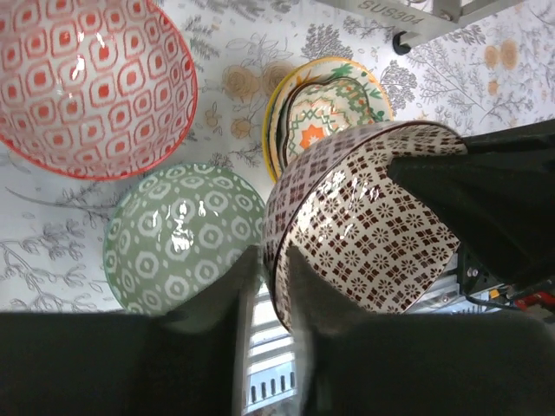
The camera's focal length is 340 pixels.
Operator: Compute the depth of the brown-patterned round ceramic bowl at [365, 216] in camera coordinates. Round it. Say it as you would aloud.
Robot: Twenty centimetres.
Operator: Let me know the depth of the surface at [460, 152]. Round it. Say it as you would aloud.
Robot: Fifteen centimetres.
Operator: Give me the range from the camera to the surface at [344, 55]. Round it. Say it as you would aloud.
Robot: Thirty-three centimetres.
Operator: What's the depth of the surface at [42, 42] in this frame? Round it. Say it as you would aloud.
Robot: Twenty-one centimetres.
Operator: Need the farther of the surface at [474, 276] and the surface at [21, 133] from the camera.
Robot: The surface at [474, 276].
